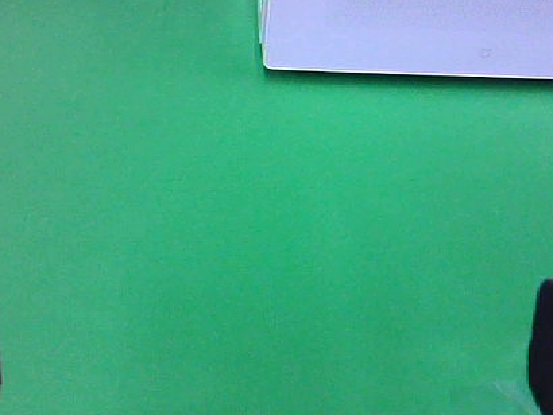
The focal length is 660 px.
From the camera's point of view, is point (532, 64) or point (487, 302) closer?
point (487, 302)

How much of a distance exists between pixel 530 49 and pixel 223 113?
0.24 m

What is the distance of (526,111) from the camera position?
0.53 m

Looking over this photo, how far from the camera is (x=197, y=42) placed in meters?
0.56

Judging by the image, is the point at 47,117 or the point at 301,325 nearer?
the point at 301,325

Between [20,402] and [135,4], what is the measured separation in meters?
0.36

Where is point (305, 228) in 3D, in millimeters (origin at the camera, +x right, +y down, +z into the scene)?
(19, 14, 444)

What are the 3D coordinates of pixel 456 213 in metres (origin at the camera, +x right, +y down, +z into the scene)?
(0.123, 0.004, 0.458)

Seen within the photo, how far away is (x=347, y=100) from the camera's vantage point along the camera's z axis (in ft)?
1.72

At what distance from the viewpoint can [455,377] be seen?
1.265 ft

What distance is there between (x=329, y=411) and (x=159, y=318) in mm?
111

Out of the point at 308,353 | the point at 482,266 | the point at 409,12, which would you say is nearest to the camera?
the point at 308,353

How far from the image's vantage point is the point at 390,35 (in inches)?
19.61

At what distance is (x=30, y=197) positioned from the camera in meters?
0.45

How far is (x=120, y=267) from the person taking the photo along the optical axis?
1.373 ft

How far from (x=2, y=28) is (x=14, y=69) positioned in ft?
0.19

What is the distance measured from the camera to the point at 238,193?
0.46 metres

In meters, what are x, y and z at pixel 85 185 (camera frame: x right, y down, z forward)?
(-0.132, -0.015, 0.458)

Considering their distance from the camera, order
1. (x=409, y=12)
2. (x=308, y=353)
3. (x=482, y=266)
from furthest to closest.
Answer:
(x=409, y=12), (x=482, y=266), (x=308, y=353)

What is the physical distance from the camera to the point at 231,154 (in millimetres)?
483

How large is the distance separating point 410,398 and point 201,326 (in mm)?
124

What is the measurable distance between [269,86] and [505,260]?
8.75 inches
